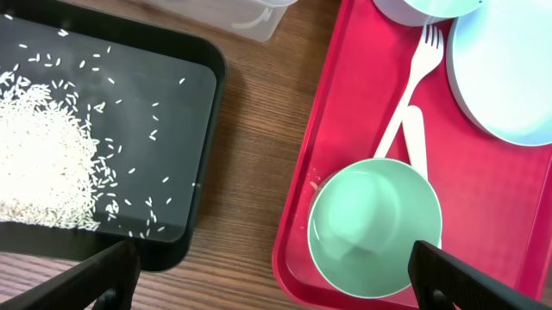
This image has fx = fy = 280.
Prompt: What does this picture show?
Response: It shows a wooden surface with a black tray of white, rice-like grains on the left and a red tray holding pale green and white dishes, a fork and another white utensil on the right.

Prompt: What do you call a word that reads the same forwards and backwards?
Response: A palindrome

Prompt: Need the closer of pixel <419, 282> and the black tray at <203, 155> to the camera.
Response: Pixel <419, 282>

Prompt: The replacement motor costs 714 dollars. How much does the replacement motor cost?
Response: It costs 714 dollars.

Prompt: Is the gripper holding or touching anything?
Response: No, it doesn't appear to be holding anything.

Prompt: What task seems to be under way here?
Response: Possibly serving or scooping the grains

